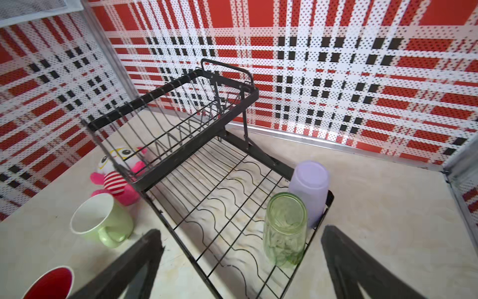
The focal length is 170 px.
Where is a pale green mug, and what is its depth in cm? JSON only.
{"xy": [102, 225], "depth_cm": 33.6}
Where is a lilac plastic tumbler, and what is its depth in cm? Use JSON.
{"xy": [309, 182], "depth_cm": 29.7}
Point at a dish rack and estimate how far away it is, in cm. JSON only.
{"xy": [208, 177], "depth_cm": 49.5}
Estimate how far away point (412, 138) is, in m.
0.471
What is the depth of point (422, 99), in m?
0.408
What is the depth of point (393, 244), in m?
0.356
